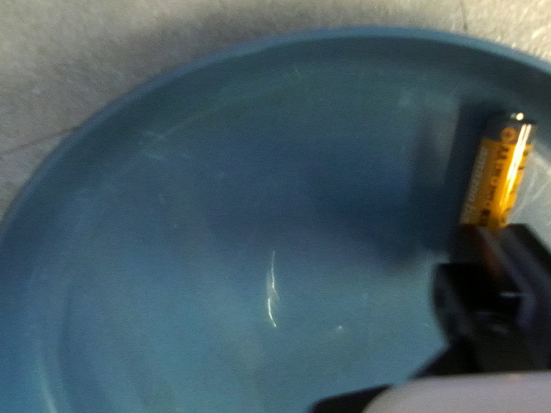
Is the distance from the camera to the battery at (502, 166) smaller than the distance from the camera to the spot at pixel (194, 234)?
Yes.

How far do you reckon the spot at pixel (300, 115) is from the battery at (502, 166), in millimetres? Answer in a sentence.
The actual distance between the spot at pixel (300, 115) and the battery at (502, 166) is close to 60 millimetres.

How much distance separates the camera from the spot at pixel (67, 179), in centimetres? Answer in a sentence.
The camera sees the spot at pixel (67, 179) at a depth of 16.0 centimetres.

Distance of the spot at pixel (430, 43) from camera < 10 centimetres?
No.

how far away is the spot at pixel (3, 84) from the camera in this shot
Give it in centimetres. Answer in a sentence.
The spot at pixel (3, 84) has a depth from the camera of 16.3 centimetres.

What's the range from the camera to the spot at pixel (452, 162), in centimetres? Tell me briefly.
The depth of the spot at pixel (452, 162) is 16.4 centimetres.

